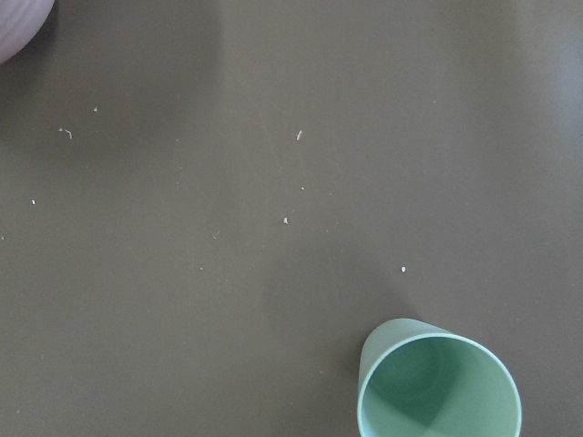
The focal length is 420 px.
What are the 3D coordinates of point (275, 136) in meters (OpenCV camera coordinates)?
(-0.012, -0.061, 0.304)

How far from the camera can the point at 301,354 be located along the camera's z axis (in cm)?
29.9

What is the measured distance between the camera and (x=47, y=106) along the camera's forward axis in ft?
1.026

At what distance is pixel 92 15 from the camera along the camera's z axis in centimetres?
31.2

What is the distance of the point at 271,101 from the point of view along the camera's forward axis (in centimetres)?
30.5

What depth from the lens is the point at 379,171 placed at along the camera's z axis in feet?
0.982

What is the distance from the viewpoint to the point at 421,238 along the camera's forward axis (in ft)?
0.972

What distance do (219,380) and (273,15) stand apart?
0.264 meters

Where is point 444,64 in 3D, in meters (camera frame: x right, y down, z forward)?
(0.107, -0.111, 0.299)

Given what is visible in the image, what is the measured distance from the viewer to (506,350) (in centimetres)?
29.1

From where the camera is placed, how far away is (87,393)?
0.306m

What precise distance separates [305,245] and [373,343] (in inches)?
3.15

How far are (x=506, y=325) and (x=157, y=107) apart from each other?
29.1cm

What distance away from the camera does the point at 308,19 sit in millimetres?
304

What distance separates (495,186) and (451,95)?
0.071m

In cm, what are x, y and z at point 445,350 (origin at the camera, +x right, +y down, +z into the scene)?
(10.2, 8.6, 28.1)

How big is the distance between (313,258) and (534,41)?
0.217 meters

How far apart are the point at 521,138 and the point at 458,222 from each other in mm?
73
